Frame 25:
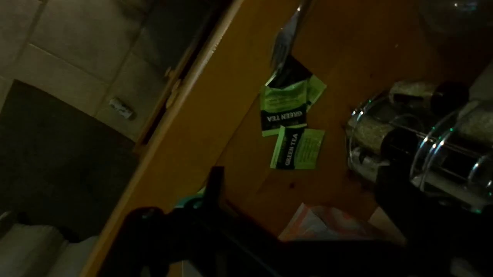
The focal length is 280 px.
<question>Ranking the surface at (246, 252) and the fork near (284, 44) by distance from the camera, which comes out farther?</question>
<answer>The fork near (284, 44).</answer>
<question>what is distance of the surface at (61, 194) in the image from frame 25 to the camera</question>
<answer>1222 millimeters.</answer>
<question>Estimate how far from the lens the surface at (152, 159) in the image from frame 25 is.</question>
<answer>378 millimeters.</answer>
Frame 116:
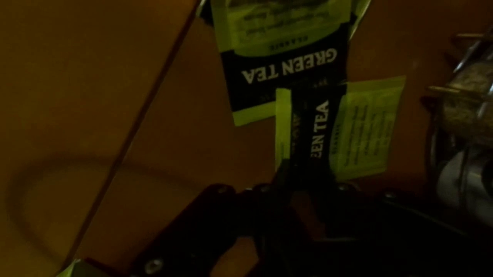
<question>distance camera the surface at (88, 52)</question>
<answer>125 millimeters.</answer>
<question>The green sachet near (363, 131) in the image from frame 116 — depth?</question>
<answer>176 millimeters.</answer>
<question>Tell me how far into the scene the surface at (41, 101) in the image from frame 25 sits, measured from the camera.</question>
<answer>1092 millimeters.</answer>
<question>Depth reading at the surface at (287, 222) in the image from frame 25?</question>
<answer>464 millimeters.</answer>
